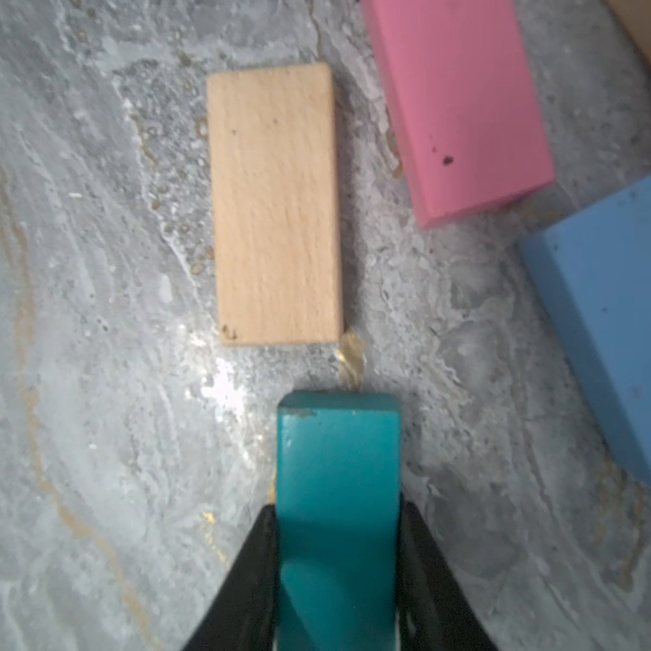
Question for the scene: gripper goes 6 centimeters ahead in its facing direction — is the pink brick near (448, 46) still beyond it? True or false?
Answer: False.
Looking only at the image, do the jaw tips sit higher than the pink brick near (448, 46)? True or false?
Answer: False.
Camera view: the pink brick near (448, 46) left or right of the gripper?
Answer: right
